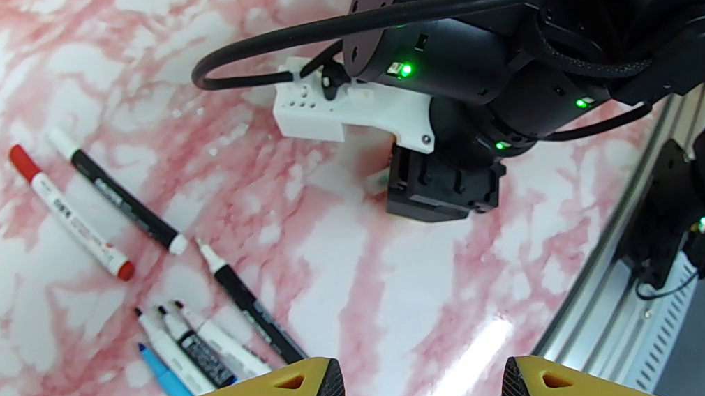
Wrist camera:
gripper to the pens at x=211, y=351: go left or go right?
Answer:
Left
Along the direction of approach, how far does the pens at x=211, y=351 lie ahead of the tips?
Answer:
Approx. 10.9 centimetres
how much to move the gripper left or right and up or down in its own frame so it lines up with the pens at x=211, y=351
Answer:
Left 12.2 centimetres, down 14.7 centimetres
